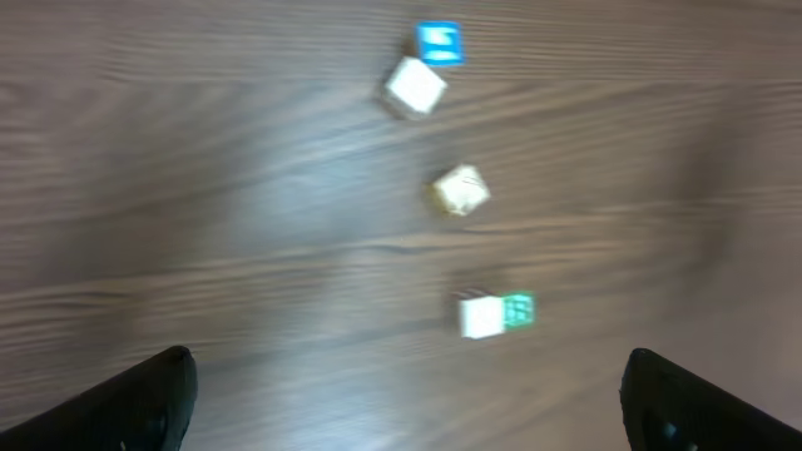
- In a left-right flipped copy of this image, is the gripper to the right or left of the cream hammer-marked cube at <460, 188>?
- right
- Suppose a hand presses on the camera-view left side of the cream hammer-marked cube at <460, 188> and shoves it sideways; will the cream hammer-marked cube at <460, 188> go away from the gripper or toward the gripper?
- away from the gripper
- Suppose the image is mirrored top-to-bottom; is the blue-printed cube at <439, 36> then positioned higher in it than the cream hammer-marked cube at <460, 188>?
- no
- Once the picture is rotated 180 degrees, which would have the larger top-origin y pixel value, the cream hammer-marked cube at <460, 188> or the blue-printed cube at <439, 36>?
- the blue-printed cube
